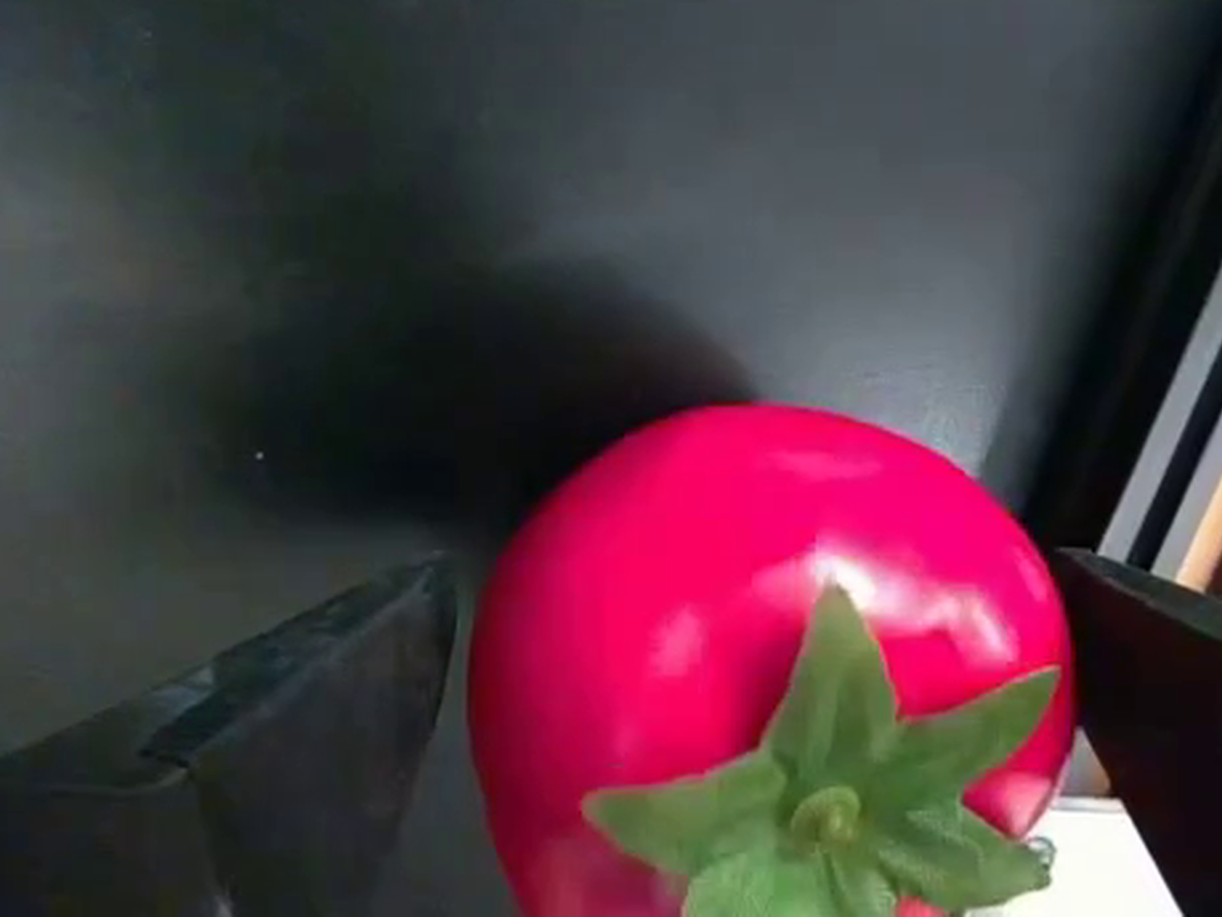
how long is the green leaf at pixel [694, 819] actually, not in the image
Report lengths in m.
0.015
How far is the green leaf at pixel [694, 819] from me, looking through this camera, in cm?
7.4
